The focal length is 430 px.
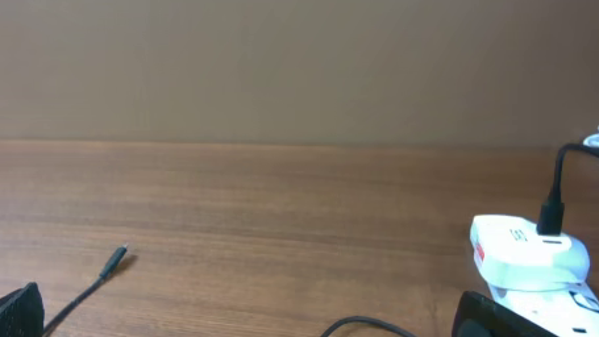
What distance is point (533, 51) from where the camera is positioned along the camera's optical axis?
55.6cm

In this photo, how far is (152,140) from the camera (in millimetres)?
659

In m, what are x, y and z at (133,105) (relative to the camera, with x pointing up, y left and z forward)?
(0.097, 0.257, 0.634)

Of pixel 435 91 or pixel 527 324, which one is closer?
pixel 527 324

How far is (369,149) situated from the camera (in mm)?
615

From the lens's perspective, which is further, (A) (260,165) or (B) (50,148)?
(B) (50,148)

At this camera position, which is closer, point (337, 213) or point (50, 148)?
point (337, 213)

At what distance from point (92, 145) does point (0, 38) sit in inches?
8.44

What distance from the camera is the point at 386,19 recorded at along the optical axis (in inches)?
21.64

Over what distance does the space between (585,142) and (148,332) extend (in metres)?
0.58

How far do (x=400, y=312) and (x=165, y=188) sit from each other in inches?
12.44

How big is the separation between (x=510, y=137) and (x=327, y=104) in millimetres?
249

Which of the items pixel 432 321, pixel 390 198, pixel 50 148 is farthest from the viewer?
pixel 50 148

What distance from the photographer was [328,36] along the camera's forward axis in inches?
22.21

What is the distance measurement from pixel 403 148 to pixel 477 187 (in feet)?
0.41

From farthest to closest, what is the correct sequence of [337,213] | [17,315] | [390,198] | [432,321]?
[390,198] → [337,213] → [432,321] → [17,315]

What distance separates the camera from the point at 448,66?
1.876ft

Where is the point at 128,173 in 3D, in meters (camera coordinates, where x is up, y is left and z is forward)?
(-0.006, 0.234, 0.562)

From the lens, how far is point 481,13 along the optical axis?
540mm

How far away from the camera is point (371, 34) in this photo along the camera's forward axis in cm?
56.0

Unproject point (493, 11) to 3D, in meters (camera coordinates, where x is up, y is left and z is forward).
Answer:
(0.191, -0.232, 0.537)

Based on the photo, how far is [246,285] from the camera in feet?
1.22

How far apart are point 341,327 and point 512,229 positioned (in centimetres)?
15.0
